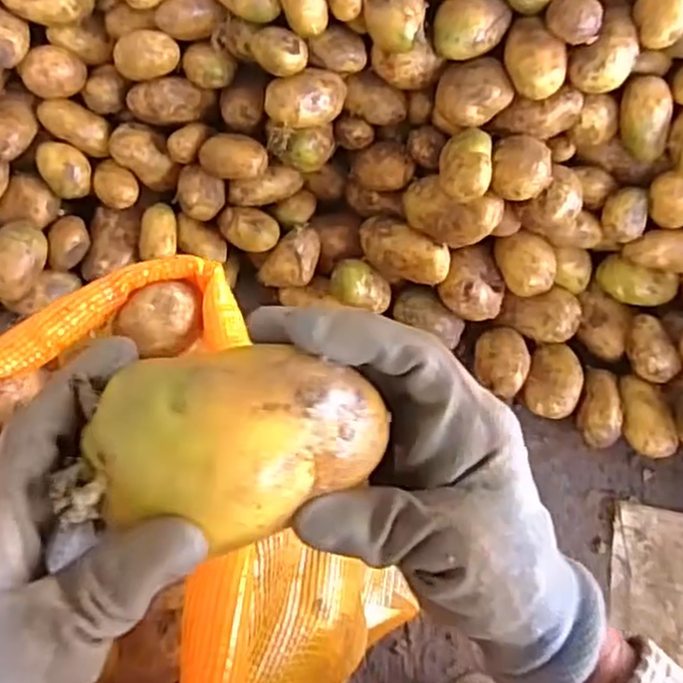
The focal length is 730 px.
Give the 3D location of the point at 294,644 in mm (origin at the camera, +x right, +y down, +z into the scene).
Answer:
(-32, 181, 474)

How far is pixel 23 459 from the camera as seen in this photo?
264mm

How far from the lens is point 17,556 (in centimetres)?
25.6

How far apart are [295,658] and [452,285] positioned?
1.652 ft

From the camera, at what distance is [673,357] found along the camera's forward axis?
86.1 centimetres

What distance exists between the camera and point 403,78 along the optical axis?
80.0cm

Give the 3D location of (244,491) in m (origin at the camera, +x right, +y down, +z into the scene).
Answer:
(-0.036, 0.051, 0.263)

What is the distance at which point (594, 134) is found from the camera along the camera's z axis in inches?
32.84

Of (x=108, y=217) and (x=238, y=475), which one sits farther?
(x=108, y=217)

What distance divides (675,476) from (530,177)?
37.7cm

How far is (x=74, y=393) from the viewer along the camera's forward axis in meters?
0.278

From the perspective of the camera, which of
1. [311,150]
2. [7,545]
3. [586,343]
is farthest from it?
[586,343]

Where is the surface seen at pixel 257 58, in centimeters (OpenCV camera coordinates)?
(-9.5, -31.6, 76.3)

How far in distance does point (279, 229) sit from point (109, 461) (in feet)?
2.073

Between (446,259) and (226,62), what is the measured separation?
344 mm

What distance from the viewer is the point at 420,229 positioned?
83.9cm

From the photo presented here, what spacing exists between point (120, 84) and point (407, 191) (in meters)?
0.372

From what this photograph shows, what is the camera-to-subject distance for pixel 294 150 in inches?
31.95

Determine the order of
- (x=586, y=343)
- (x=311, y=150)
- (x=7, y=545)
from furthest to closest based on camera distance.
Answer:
(x=586, y=343)
(x=311, y=150)
(x=7, y=545)

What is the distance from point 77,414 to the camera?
0.912 feet

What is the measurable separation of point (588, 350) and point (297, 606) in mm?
586

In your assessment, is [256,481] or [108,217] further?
[108,217]
